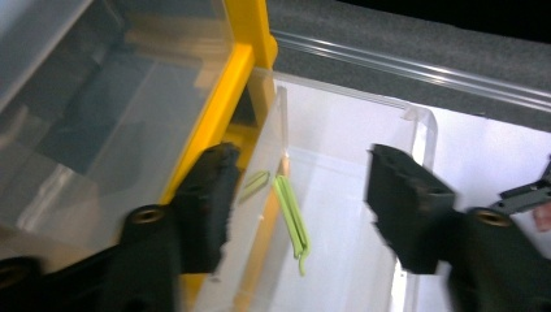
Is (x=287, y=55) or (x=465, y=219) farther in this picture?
(x=287, y=55)

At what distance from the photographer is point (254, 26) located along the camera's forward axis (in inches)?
4.91

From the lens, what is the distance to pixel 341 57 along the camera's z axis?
3.680ft

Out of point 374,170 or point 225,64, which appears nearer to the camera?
point 374,170

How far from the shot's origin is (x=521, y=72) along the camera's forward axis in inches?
40.72

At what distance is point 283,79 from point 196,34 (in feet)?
0.173

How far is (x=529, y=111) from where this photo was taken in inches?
38.89

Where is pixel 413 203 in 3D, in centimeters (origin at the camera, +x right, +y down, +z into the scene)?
(3.7, 1.3, 7.6)

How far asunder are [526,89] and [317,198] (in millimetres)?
1146

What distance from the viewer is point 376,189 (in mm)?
96

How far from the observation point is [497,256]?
0.188 ft

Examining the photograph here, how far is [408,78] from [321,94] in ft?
3.506

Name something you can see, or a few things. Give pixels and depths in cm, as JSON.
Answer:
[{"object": "metal rail", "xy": [417, 69], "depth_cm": 107.2}]

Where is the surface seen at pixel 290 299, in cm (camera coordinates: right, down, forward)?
(1.5, 14.3, 28.0)

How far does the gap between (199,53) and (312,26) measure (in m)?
1.198

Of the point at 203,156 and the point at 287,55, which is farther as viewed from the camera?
the point at 287,55

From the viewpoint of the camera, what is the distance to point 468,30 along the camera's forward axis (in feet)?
3.614

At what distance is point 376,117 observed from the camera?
5.81 inches
